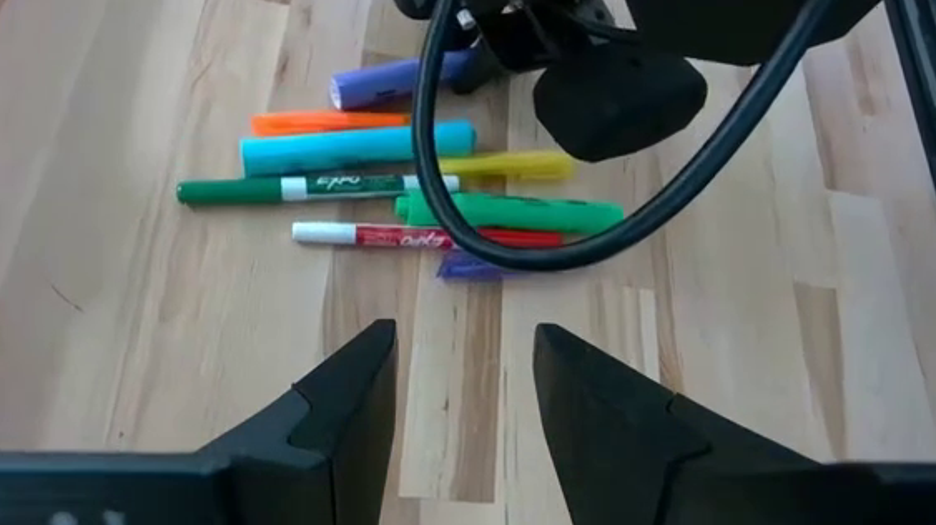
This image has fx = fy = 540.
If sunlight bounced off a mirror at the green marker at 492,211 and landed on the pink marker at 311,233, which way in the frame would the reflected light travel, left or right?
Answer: left
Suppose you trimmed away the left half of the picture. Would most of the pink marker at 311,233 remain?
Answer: no
